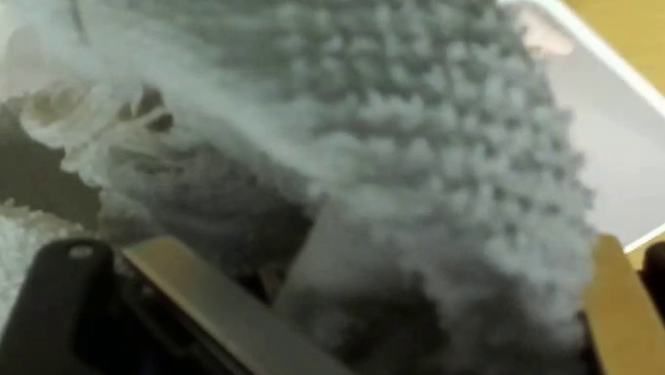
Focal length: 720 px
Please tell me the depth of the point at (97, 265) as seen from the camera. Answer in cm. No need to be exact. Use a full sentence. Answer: The range from the camera to the point at (97, 265) is 11 cm.
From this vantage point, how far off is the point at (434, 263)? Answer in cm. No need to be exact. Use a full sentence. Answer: Measured from the camera, the point at (434, 263) is 10 cm away.
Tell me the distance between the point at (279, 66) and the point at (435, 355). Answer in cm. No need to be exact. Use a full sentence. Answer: Measured point to point, the point at (279, 66) and the point at (435, 355) are 4 cm apart.
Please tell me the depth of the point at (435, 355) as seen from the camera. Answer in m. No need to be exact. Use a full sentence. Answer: The point at (435, 355) sits 0.10 m from the camera.
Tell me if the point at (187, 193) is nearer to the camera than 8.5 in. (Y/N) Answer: Y
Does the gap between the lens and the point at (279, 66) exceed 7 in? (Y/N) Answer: N
